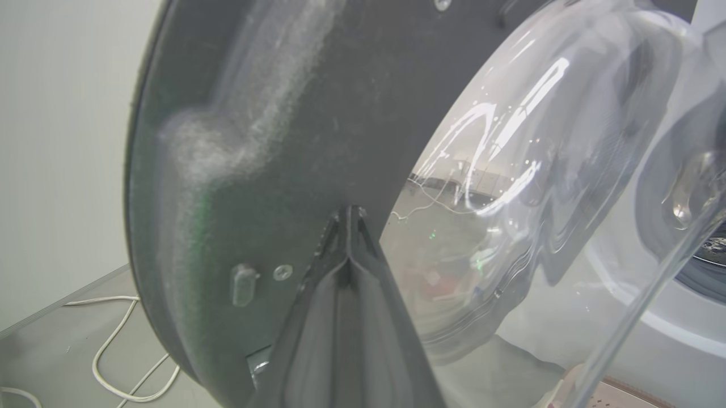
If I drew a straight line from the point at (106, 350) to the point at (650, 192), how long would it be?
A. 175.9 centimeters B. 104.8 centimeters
B

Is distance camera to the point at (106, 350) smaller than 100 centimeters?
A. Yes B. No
A

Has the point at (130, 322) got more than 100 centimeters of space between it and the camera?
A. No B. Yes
A

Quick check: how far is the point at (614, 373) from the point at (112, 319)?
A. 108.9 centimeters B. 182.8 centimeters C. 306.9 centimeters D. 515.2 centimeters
A

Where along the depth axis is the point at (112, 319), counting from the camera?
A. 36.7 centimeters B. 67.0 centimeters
B

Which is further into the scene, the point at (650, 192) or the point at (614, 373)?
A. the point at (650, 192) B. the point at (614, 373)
B

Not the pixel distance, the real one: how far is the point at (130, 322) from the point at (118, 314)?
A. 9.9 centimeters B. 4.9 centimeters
B

